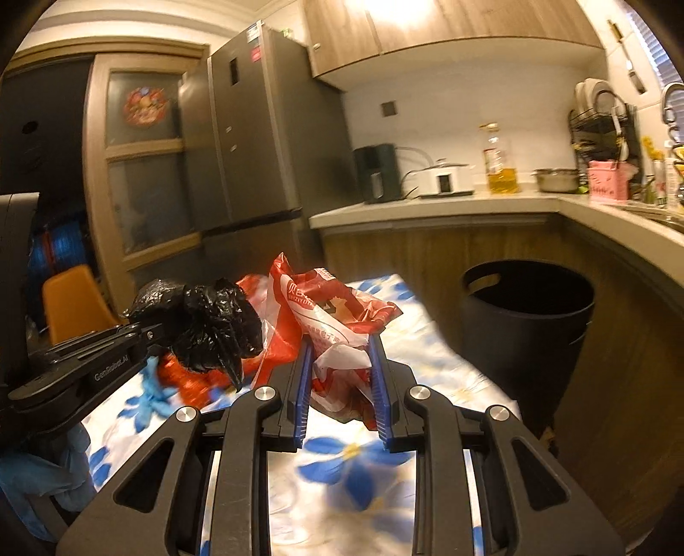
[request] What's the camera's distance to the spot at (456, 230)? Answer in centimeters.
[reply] 84.9
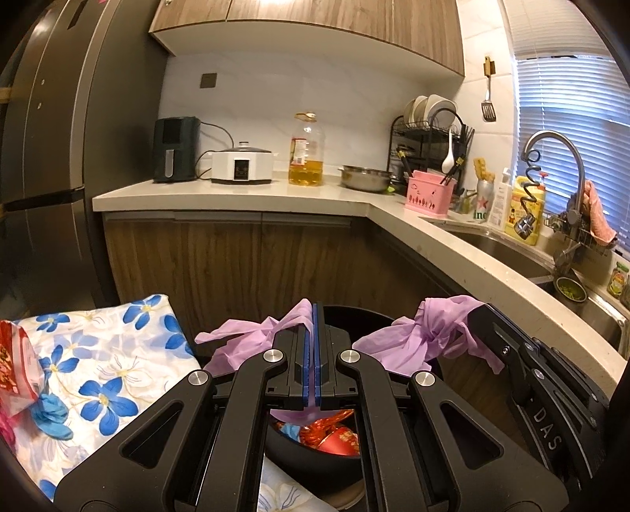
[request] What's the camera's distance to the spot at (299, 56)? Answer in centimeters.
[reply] 96.3
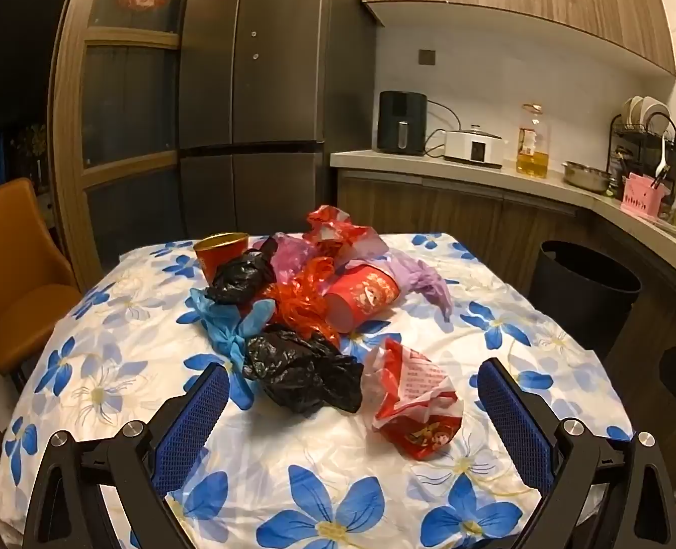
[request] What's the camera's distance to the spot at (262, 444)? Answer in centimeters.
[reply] 21.4
